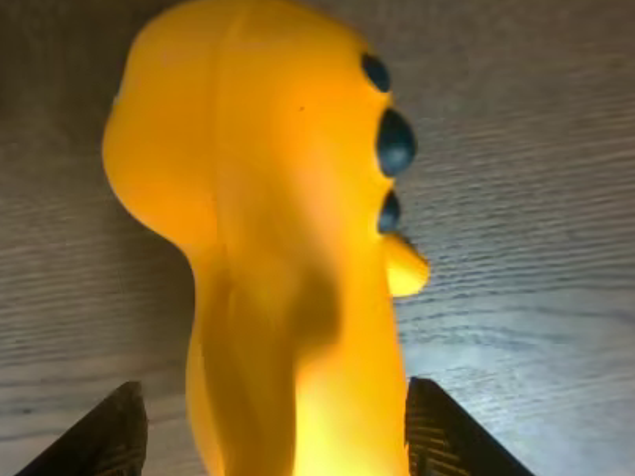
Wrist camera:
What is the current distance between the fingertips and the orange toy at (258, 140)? The gap is 50 mm.
